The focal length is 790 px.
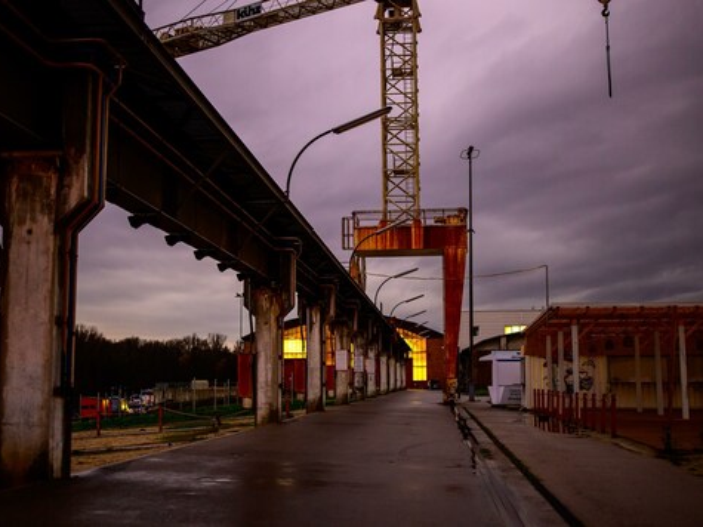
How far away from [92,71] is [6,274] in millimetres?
2835

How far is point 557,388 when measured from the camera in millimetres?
29484

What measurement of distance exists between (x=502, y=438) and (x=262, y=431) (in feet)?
20.2

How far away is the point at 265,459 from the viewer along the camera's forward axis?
1312 cm

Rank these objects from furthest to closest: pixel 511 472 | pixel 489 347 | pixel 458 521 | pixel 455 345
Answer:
pixel 489 347 > pixel 455 345 > pixel 511 472 > pixel 458 521

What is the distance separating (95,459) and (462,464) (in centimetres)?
793

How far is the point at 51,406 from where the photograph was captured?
9791mm

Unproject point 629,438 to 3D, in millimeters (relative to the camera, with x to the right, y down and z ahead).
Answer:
(6077, 3833, 17425)

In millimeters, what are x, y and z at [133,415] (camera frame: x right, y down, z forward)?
(-10637, 7417, 38367)

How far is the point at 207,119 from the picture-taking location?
1388 cm

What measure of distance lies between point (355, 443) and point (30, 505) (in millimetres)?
9551

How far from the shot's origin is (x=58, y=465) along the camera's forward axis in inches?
388

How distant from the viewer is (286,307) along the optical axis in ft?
81.3

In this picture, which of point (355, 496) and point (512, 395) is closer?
point (355, 496)

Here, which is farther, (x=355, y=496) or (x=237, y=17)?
(x=237, y=17)

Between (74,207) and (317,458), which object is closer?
(74,207)

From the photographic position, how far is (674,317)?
23.6 meters

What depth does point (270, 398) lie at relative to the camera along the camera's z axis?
24116 mm

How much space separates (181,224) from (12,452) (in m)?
6.97

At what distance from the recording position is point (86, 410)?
93.3 ft

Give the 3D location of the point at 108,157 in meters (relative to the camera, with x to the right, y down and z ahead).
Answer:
(-3.83, -1.67, 12.38)

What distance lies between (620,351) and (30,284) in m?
25.3

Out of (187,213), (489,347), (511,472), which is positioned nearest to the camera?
(511,472)
